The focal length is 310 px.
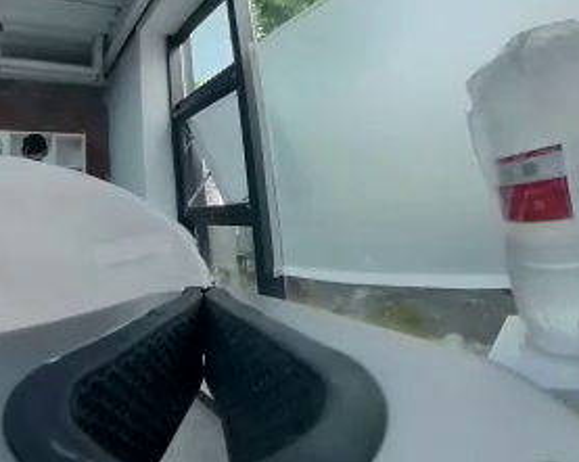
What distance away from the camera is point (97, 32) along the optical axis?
225.8 cm

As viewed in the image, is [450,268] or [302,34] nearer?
[450,268]

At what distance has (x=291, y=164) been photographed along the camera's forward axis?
1585 mm

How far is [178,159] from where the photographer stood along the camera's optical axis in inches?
90.52

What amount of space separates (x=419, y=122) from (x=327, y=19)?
0.640 m

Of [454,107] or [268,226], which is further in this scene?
[268,226]

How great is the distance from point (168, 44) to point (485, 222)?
2530 millimetres

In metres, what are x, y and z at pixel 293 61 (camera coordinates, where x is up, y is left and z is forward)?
(0.825, -0.053, 1.438)

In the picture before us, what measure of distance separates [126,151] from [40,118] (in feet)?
3.559

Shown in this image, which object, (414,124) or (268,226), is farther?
(268,226)

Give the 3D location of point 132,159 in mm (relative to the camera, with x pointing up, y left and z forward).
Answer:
(536, 1265, 2320)

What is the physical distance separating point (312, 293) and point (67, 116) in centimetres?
283.7

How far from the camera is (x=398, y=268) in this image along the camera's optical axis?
1.299 meters

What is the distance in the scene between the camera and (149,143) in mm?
2149

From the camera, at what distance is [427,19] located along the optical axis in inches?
38.48

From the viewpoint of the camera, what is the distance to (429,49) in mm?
1009

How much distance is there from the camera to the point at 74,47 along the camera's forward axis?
238.6 centimetres

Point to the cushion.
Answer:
(32,241)
